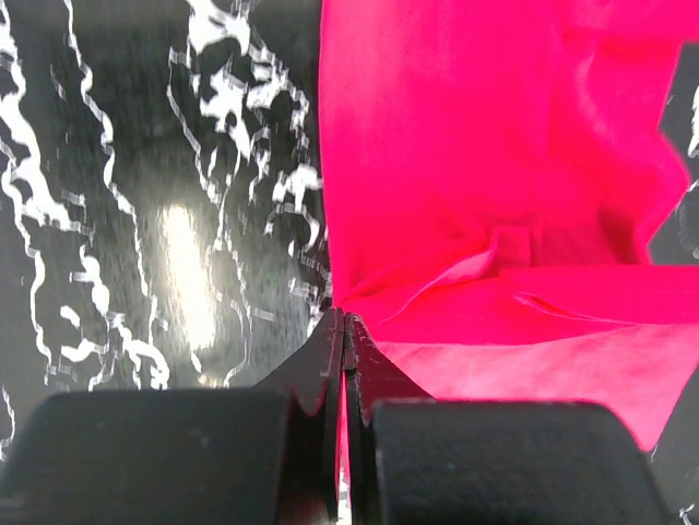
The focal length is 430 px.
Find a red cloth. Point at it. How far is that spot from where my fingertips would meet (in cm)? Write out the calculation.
Where the fingertips would meet: pixel (345, 321), depth ≈ 14.9 cm
Red cloth: pixel (504, 177), depth ≈ 22.0 cm
Ahead = object depth - fingertip depth = 22.0 - 14.9 = 7.1 cm
Right of the fingertips ≈ 8.1 cm
Down from the fingertips ≈ -6.5 cm
Distance = sqrt(ahead^2 + right^2 + down^2) = sqrt(7.1^2 + 8.1^2 + (-6.5)^2) = 12.6 cm
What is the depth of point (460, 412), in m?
0.032
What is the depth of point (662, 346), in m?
0.223
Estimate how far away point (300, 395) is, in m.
0.076
